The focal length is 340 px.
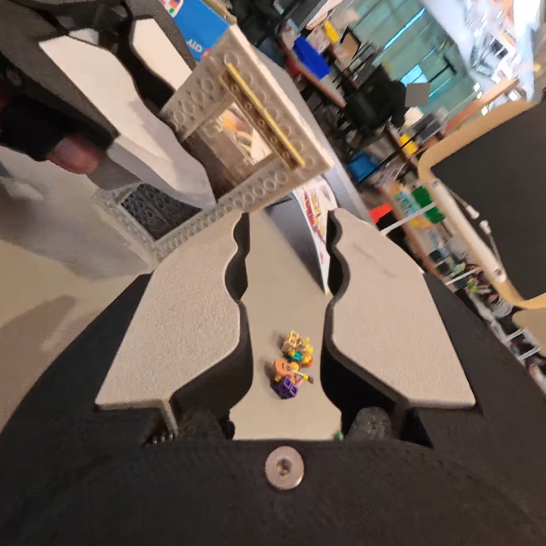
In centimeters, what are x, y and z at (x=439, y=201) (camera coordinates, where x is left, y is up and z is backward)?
(-31.0, 13.8, -59.7)

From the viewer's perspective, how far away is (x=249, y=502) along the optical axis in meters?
0.051

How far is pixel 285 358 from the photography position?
31.9cm

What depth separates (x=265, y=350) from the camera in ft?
1.008

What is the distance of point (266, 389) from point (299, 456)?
0.783ft

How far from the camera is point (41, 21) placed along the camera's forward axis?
123mm

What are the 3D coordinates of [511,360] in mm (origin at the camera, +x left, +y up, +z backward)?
(-50, -18, -70)

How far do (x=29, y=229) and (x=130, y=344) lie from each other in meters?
0.183

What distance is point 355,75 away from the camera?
4444 millimetres

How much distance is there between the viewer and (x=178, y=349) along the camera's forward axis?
76 mm

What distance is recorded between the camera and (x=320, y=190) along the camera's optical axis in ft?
1.522

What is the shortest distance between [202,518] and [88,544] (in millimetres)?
14

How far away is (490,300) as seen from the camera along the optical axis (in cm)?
205.9

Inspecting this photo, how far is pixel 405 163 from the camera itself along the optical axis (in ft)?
13.663

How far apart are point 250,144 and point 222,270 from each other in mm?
292

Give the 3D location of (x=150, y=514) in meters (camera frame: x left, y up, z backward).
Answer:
(0.016, -0.032, -0.050)

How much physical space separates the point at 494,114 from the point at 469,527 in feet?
2.401
